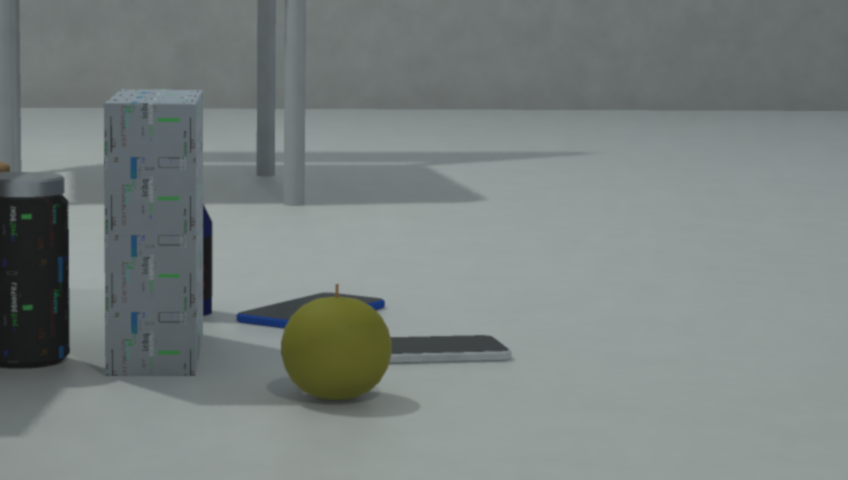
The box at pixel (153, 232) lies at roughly 1.5 metres from the camera.
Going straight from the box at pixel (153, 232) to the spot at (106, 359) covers 0.1 metres.
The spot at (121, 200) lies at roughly 1.5 metres from the camera.
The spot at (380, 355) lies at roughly 1.4 metres from the camera.
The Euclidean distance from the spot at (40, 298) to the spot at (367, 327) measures 0.3 metres.
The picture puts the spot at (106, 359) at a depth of 1.5 metres.
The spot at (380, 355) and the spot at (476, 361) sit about 0.2 metres from each other.
